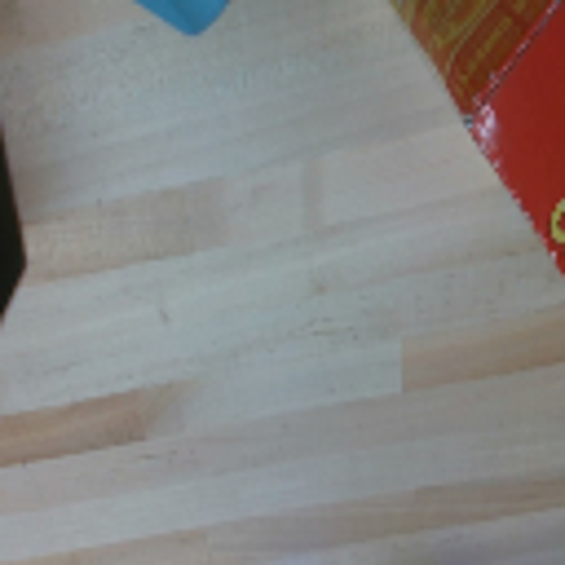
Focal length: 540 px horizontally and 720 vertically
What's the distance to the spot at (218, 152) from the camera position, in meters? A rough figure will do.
0.33 meters
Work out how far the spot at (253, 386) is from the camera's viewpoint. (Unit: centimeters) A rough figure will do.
40 centimeters
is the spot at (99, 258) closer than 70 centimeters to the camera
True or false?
true
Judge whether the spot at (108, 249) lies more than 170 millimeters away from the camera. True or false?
true
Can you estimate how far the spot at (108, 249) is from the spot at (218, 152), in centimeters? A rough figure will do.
9 centimeters
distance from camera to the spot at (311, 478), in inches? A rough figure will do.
17 inches
